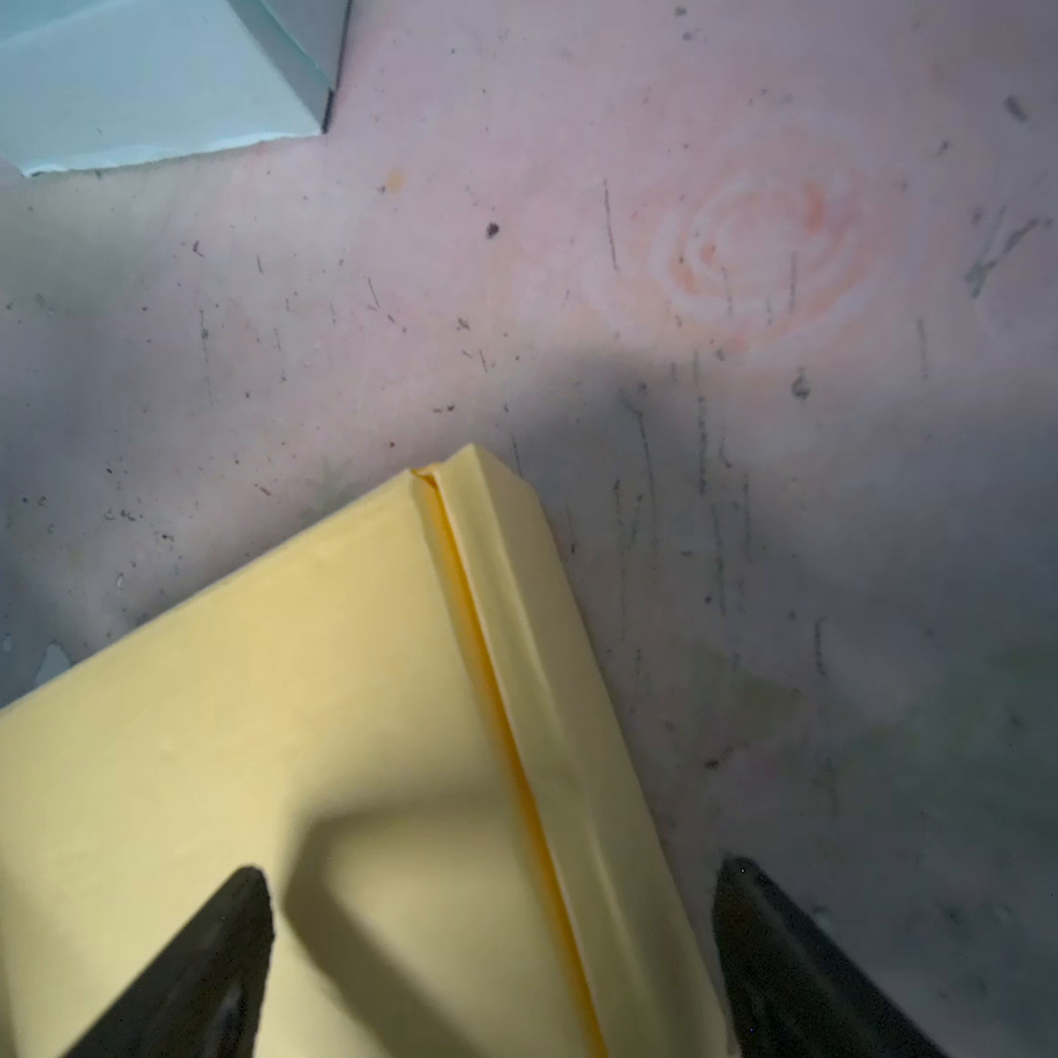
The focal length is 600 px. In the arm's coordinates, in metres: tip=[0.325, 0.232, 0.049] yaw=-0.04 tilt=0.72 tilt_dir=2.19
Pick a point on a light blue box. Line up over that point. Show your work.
Light blue box: at (72, 82)
Where the gripper would land: (477, 894)
Offset right in the image: about -0.126 m
Offset up in the image: about 0.178 m
Image right, in the arm's axes = (cos(yaw), sin(yaw)) = (cos(-0.04), sin(-0.04)) = (0.999, -0.040)
Image up, in the arm's axes = (-sin(yaw), cos(yaw)) = (0.040, 0.999)
Move = offset right * image right + offset up * image up = -0.126 * (0.999, -0.040) + 0.178 * (0.040, 0.999) = (-0.119, 0.183) m
Goal = tip + move = (0.325, 0.232) + (-0.119, 0.183) = (0.206, 0.415) m
Distance to move = sqrt((-0.119)^2 + 0.183^2) = 0.218 m
Lined up already (within 0.02 m)? 0.218 >= 0.02, so no
